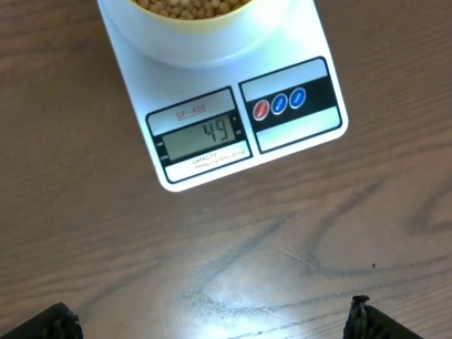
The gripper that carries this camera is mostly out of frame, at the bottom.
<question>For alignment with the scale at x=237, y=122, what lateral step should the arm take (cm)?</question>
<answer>About 1.9 centimetres to the right.</answer>
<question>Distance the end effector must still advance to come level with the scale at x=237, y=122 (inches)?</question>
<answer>Around 7.8 inches forward.</answer>
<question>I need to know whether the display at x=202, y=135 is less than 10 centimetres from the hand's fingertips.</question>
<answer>no</answer>
